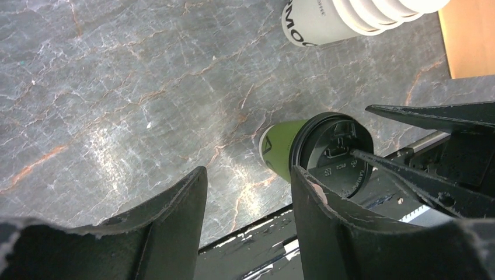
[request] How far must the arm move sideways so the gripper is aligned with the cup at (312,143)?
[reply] 5.4 centimeters to the right
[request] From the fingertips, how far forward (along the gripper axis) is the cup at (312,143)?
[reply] approx. 5.5 centimeters
